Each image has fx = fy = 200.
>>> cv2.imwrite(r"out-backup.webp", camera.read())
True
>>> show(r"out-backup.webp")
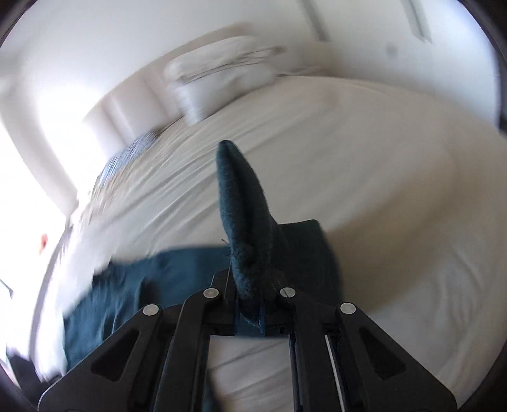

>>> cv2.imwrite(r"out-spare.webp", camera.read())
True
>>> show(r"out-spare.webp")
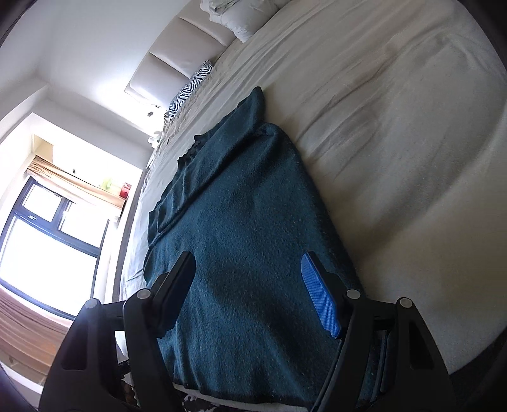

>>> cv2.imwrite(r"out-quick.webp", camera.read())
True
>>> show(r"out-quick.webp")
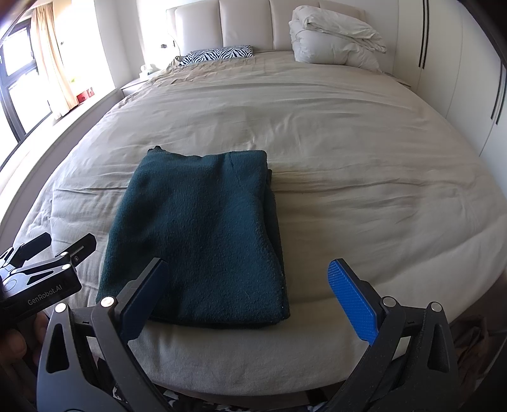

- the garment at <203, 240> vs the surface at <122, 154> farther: The surface at <122, 154>.
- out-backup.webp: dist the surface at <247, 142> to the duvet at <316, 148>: 24.3 centimetres.
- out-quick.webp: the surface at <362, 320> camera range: 6.6 centimetres.
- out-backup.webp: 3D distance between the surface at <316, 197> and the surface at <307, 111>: 42.8 centimetres.
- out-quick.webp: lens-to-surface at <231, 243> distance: 20.1 centimetres.
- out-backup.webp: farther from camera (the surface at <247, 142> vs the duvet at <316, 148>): The surface at <247, 142>.
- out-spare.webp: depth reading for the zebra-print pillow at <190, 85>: 151.1 centimetres.
